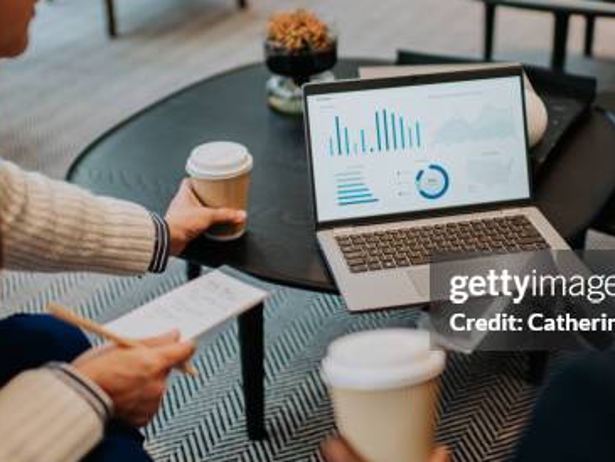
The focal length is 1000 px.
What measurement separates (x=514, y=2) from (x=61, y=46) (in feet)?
5.07

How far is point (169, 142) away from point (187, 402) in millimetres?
451

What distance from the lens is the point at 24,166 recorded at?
2531 mm

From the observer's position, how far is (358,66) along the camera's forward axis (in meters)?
2.00

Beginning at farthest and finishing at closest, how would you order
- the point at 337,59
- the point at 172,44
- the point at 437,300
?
the point at 172,44 → the point at 337,59 → the point at 437,300

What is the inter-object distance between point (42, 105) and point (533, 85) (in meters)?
1.59

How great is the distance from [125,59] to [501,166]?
6.53ft

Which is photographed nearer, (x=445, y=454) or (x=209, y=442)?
(x=445, y=454)

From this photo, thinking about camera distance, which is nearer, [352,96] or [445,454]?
[445,454]

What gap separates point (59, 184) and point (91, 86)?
5.69 feet

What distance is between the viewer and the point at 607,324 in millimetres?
1389

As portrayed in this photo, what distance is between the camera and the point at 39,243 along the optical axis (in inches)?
50.8

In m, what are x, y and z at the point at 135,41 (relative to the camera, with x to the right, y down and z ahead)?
(-0.58, -0.63, 3.34)

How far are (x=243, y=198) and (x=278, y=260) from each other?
12cm

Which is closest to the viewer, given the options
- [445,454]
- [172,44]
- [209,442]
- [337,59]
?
[445,454]

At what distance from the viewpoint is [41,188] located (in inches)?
51.2

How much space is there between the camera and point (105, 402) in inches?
40.4

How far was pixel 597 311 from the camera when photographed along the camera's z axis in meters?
1.41

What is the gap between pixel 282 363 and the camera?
6.01ft

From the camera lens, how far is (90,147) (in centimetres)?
175

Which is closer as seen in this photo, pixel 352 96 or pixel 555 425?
pixel 555 425

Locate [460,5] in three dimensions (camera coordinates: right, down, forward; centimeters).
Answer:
(56, -81, 358)

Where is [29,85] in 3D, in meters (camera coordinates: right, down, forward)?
(-0.84, -0.44, 3.03)
